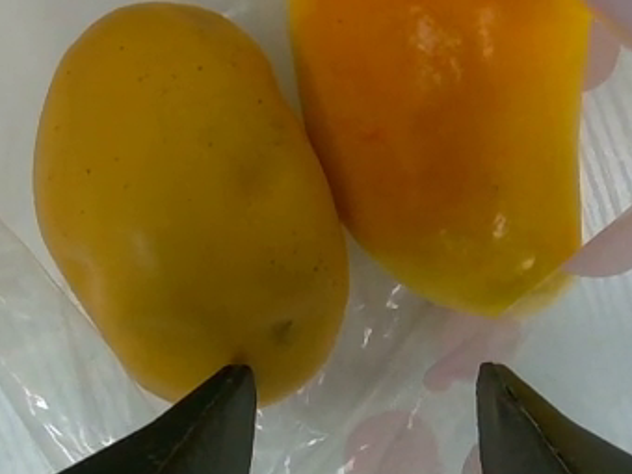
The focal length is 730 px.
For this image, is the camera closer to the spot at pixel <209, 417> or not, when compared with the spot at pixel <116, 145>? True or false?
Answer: True
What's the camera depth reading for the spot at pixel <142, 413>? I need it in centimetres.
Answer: The depth is 20.4 centimeters.
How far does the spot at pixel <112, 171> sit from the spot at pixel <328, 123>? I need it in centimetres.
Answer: That's roughly 4.6 centimeters.
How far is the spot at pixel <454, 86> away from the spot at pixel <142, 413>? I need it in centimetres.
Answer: I'd say 12.5 centimeters.
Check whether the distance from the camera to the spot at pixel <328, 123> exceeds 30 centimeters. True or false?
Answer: False
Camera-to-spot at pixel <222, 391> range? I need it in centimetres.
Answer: The spot at pixel <222, 391> sits about 12.8 centimeters away.
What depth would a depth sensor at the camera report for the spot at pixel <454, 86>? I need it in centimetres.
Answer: Its depth is about 14.5 centimeters.
